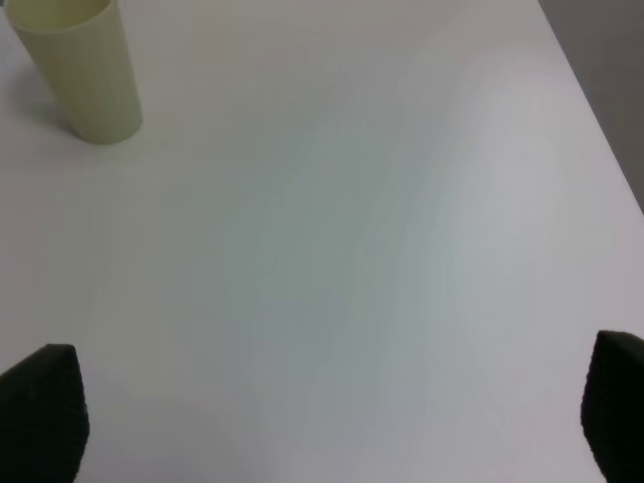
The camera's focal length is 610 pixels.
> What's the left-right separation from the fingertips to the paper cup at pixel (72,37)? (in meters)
0.130 m left
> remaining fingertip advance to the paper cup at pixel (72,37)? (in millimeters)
~255 mm
